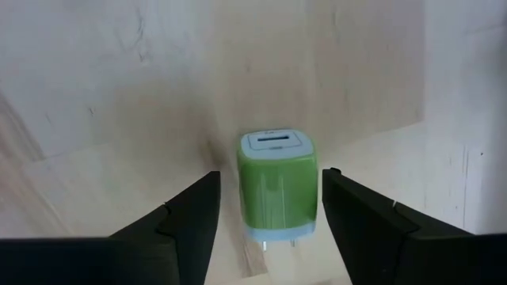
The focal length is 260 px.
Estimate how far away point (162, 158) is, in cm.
12.0
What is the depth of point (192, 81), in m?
0.11
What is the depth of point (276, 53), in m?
0.10
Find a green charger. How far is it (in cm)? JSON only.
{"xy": [277, 157], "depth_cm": 9.0}
